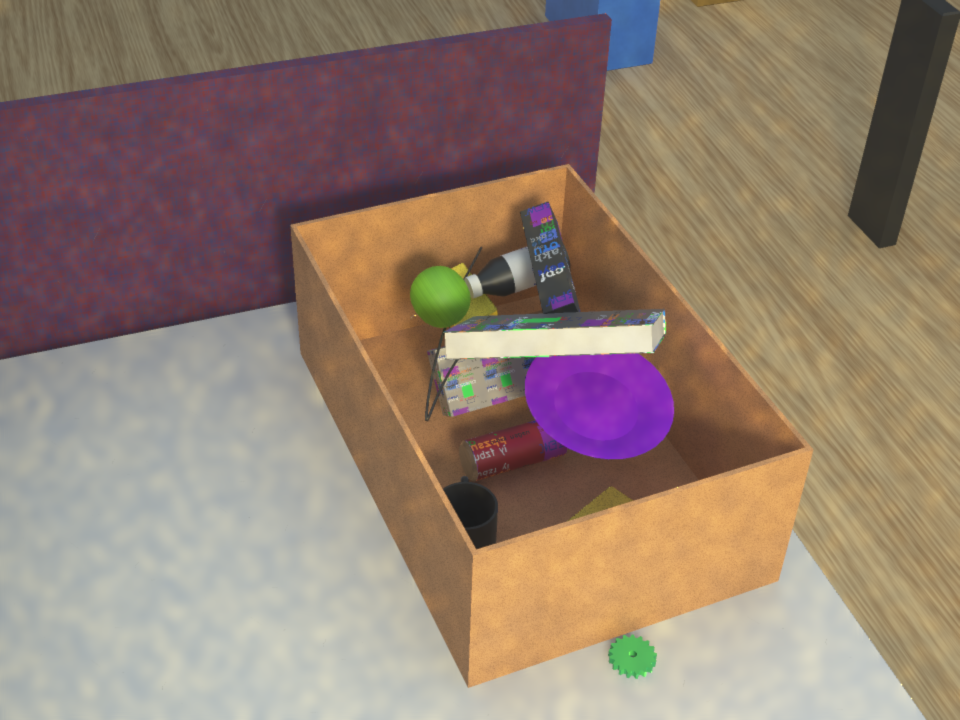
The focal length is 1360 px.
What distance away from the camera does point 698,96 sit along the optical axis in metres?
3.677

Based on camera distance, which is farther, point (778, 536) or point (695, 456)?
point (695, 456)

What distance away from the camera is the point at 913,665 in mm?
2283

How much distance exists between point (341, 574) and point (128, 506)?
288mm

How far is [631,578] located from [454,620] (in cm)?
19.8

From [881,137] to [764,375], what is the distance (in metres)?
0.665

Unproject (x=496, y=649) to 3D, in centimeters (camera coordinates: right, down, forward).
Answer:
(1.8, 31.1, 146.4)

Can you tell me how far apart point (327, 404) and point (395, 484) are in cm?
27.9

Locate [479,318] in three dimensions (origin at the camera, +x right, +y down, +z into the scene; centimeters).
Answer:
(-0.1, -5.1, 167.5)

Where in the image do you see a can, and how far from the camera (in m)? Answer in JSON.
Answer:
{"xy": [508, 450], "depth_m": 1.699}

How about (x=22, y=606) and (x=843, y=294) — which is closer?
(x=22, y=606)

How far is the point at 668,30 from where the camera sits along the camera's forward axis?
395.7 centimetres

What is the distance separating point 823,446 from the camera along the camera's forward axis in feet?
8.768

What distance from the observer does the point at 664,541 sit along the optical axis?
1.465 m

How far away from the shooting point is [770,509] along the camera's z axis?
151.0cm

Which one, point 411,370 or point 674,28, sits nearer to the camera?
point 411,370

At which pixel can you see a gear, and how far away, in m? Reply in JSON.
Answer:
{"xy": [628, 662], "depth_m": 1.510}

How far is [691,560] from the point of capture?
1.510 m

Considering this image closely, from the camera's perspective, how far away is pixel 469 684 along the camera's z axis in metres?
1.486
